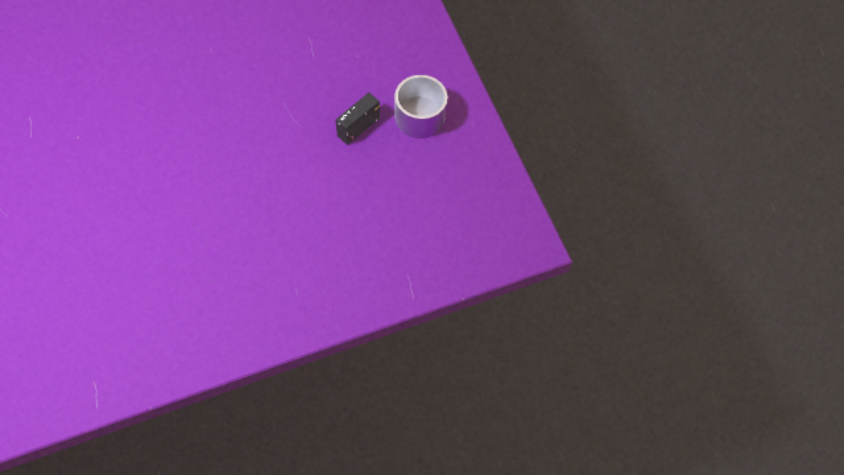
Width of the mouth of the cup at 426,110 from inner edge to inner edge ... 57 millimeters
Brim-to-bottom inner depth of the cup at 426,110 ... 42 millimeters
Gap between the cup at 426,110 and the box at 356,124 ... 19 millimeters
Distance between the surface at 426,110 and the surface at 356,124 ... 98 millimeters
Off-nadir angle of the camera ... 26 deg
